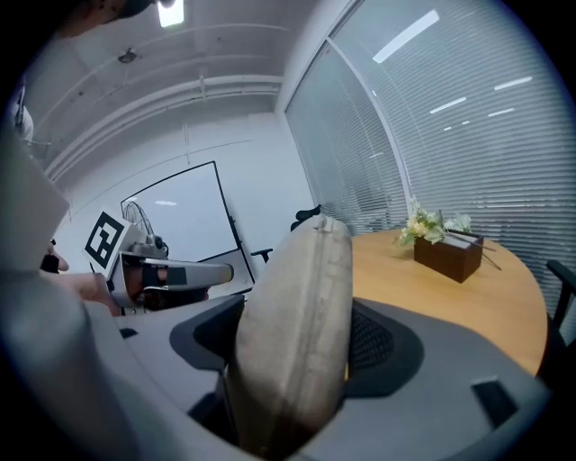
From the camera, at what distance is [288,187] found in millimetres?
1681

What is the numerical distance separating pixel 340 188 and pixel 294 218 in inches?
28.06

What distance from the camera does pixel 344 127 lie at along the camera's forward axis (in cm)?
87.0

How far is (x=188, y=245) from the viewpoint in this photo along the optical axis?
1.075 m

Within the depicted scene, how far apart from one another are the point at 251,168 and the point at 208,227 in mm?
893

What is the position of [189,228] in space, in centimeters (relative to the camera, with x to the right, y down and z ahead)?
(-92.4, -1.6, 107.2)

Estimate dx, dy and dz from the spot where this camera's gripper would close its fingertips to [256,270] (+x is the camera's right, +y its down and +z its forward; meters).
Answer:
(-0.414, 0.452, 1.519)

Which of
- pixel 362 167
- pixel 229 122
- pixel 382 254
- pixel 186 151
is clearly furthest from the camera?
pixel 229 122

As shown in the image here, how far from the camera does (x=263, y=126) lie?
158.6 centimetres

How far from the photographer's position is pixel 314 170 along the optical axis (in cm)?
140.4

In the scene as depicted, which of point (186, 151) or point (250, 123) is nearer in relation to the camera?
point (186, 151)

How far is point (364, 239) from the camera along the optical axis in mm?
764

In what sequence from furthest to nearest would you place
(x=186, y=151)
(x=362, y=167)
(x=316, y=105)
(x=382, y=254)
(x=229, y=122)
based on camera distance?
(x=229, y=122)
(x=186, y=151)
(x=316, y=105)
(x=362, y=167)
(x=382, y=254)

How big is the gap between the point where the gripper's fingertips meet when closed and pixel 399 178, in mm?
944

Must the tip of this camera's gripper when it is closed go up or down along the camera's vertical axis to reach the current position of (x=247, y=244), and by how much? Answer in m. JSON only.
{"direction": "down", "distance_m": 0.118}

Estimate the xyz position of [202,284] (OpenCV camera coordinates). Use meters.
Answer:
(-0.090, 0.057, 0.120)

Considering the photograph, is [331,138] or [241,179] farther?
[241,179]

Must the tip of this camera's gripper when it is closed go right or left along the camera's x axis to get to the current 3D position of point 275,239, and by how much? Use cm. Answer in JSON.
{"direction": "left", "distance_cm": 17.6}

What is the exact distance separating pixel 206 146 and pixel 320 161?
1412mm

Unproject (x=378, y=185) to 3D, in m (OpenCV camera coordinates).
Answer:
(0.604, -0.311, 0.817)

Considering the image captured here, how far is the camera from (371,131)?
2.311ft

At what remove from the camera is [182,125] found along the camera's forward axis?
125.7 cm

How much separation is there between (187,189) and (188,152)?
728mm

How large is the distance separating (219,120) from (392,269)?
7.625 feet

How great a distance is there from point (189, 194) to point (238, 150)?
850mm

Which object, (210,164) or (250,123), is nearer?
(210,164)

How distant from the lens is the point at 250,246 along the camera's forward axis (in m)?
1.574
